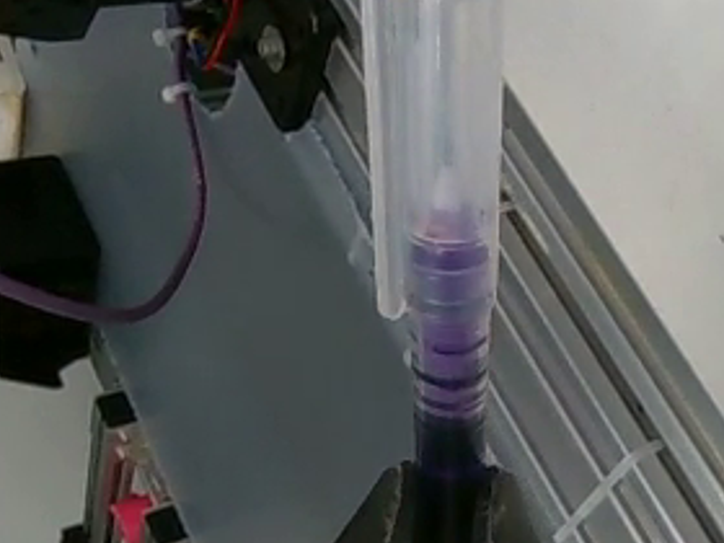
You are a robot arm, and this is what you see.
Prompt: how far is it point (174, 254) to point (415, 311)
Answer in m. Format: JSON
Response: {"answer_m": 0.562}

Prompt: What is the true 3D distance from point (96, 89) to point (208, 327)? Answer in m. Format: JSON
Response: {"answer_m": 0.201}

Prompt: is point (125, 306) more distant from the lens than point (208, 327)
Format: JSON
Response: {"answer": true}

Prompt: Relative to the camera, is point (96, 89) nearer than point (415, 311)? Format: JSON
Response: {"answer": false}

